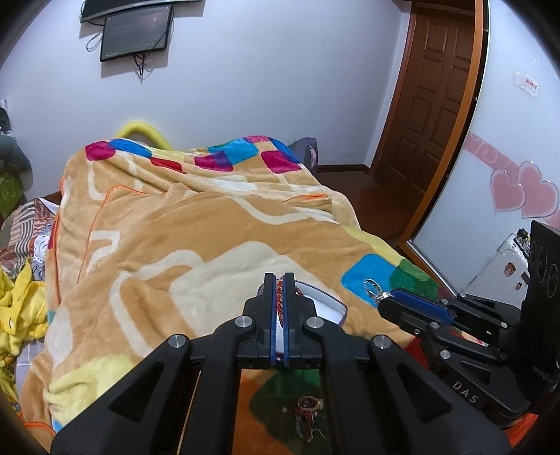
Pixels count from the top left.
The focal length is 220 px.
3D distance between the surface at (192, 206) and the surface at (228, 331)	29 centimeters
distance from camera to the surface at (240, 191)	56 centimeters
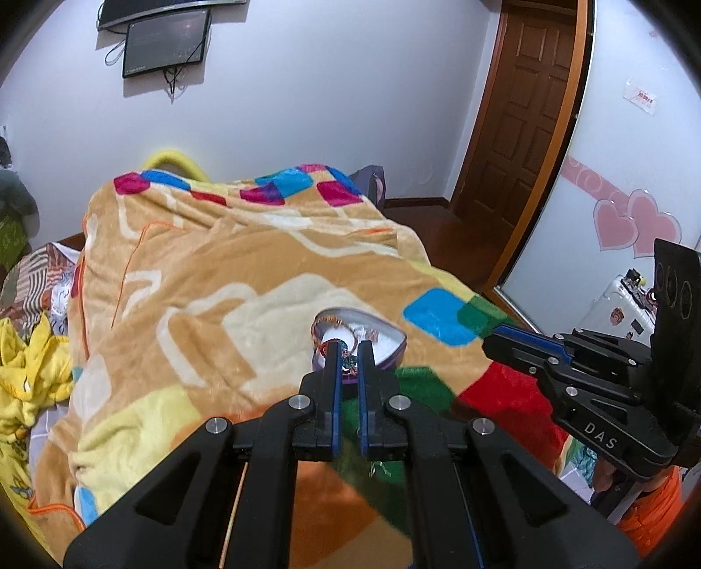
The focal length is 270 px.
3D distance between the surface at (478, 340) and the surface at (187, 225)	58 centimeters
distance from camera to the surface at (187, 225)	49 centimeters
